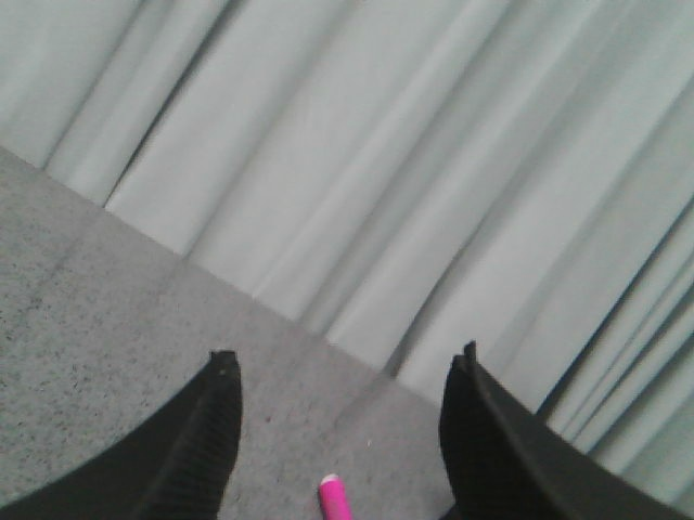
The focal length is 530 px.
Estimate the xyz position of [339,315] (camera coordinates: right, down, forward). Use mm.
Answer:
(-10, 97, 671)

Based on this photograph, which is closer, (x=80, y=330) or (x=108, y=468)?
(x=108, y=468)

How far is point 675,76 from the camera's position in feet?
2.141

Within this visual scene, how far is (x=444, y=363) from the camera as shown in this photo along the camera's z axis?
2.299 ft

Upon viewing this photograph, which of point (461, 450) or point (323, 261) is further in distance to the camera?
point (323, 261)

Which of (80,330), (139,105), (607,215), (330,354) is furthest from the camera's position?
(607,215)

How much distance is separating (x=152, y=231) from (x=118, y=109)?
0.135 m

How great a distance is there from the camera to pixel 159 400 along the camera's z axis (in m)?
0.367

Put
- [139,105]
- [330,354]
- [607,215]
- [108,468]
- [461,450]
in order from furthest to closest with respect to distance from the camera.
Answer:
[607,215] → [330,354] → [139,105] → [461,450] → [108,468]

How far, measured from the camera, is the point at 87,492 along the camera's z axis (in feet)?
0.210

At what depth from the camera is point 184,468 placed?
7.4 cm

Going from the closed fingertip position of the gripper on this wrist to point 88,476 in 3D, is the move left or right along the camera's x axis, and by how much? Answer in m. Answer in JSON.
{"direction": "left", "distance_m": 0.032}

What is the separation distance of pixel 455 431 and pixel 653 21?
2.314 feet

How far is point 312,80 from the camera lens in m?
0.604

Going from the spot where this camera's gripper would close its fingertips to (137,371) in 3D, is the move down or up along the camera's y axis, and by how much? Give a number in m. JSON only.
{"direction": "down", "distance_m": 0.061}

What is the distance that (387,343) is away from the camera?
682mm

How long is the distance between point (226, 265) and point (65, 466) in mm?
377

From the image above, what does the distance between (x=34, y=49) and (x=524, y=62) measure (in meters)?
0.528

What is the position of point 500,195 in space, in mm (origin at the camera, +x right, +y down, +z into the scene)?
(196, -55, 686)

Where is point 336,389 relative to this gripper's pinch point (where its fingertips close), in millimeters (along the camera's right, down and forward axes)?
(-11, 125, 442)

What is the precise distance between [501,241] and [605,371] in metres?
0.255

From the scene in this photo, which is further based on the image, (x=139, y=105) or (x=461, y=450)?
(x=139, y=105)

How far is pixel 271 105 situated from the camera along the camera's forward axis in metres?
0.593

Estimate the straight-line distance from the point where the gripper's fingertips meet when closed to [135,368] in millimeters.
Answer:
310

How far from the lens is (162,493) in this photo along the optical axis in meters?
0.065

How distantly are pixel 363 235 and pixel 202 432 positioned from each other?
58.7cm

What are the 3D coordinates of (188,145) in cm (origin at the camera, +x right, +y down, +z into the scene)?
(-17.3, -10.1, 58.1)
